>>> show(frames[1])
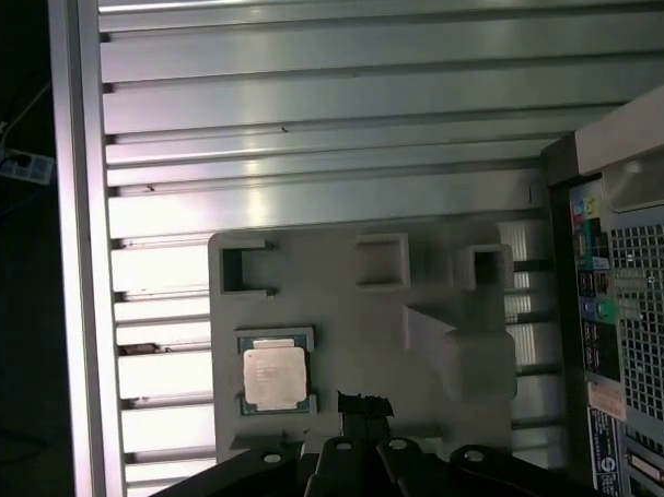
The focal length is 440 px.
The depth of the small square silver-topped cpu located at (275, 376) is 0.301 metres.
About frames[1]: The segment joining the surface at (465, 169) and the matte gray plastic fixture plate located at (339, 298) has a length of 0.138 metres.
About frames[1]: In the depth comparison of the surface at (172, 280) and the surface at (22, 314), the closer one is the surface at (172, 280).
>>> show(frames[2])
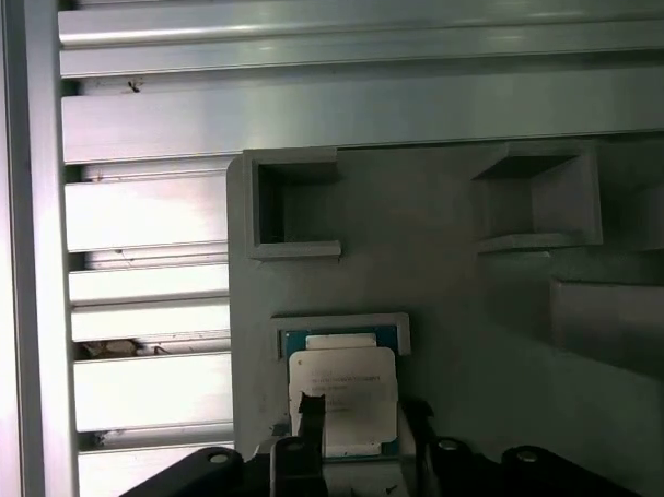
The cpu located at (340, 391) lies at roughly 0.172 metres from the camera.
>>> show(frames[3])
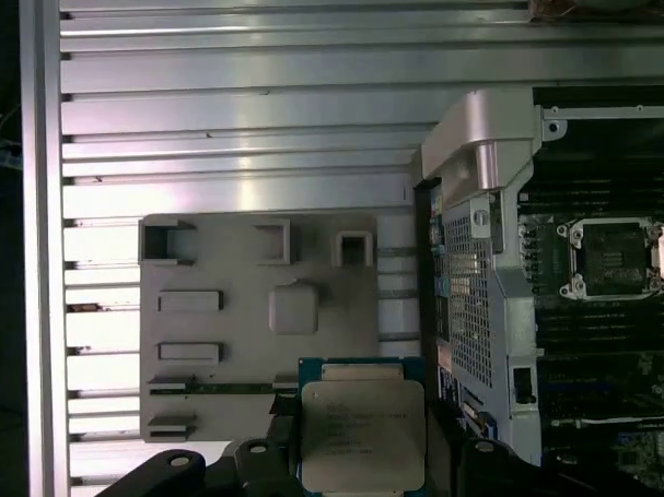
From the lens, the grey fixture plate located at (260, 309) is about 0.399 metres away.
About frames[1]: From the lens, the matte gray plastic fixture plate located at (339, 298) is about 0.319 metres away.
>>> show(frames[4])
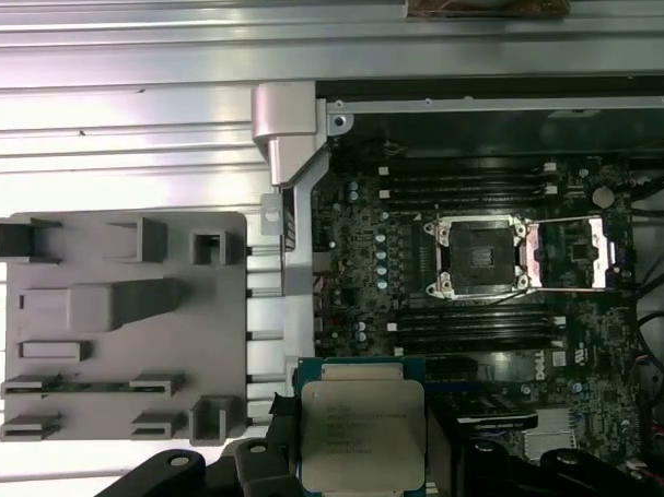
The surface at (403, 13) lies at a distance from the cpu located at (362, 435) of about 0.403 metres.
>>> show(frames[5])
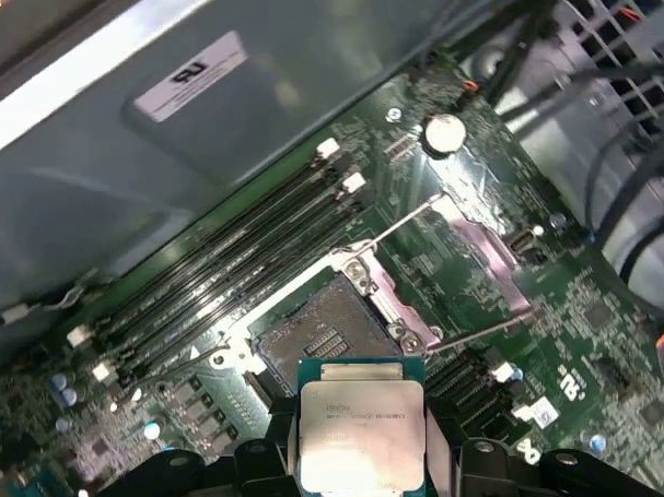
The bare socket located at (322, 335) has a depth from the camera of 0.219 metres.
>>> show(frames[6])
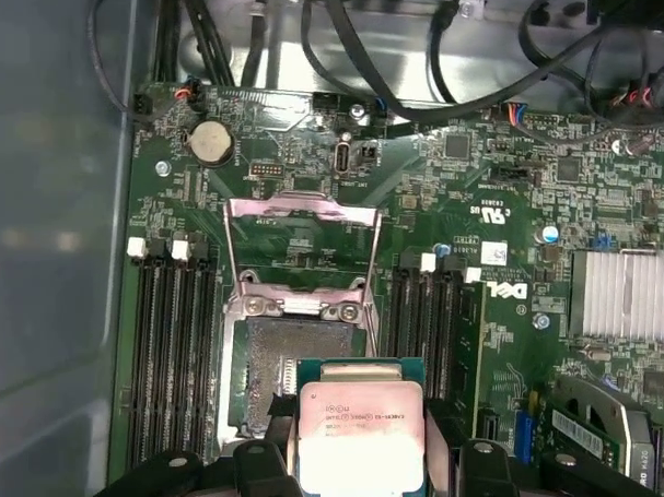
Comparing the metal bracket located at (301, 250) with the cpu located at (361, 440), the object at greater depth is the metal bracket.
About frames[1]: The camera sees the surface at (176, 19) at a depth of 0.333 metres.
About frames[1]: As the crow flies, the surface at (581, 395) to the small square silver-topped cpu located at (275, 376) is 0.221 metres.
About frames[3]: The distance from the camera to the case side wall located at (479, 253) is 0.276 metres.
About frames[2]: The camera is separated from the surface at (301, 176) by 0.175 metres.
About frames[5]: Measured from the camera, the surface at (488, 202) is 0.224 metres away.
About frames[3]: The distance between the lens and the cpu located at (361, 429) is 0.149 metres.
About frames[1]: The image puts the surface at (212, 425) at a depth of 0.320 metres.
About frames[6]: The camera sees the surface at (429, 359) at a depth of 0.215 metres.
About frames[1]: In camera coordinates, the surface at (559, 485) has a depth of 0.098 metres.
